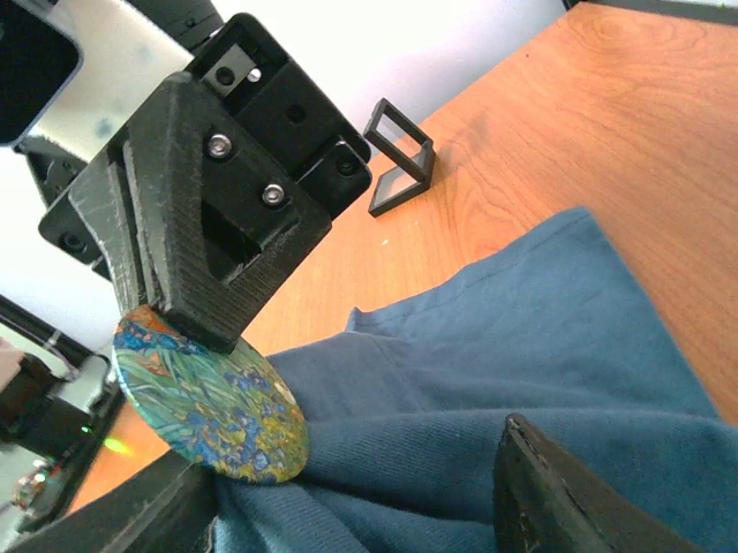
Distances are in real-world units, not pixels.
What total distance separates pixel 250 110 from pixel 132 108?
0.041m

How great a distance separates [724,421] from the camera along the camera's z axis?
0.500ft

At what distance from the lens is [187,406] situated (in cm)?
7.2

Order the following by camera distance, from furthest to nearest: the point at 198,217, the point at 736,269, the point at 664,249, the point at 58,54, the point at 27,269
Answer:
1. the point at 27,269
2. the point at 664,249
3. the point at 736,269
4. the point at 58,54
5. the point at 198,217

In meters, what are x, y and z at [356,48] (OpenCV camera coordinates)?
(-0.015, -0.292, 0.581)

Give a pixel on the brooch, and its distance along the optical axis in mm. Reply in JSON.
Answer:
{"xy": [213, 403], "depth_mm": 77}

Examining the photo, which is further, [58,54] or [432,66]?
[432,66]

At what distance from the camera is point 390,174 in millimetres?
480

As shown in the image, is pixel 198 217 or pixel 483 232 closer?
pixel 198 217

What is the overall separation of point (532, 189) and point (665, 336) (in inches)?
6.22

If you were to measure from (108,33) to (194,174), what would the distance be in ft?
0.206

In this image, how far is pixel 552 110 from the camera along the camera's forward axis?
373mm

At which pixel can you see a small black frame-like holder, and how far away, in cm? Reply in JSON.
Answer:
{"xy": [401, 156], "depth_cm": 40.4}

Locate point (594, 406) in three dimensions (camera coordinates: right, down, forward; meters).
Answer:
(0.090, 0.053, 0.179)

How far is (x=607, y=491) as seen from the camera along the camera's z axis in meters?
0.062

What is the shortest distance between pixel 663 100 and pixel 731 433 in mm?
234

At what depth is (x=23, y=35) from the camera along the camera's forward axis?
0.384ft

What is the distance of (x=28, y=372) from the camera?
1.631ft

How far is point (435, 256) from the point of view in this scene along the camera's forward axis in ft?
1.118
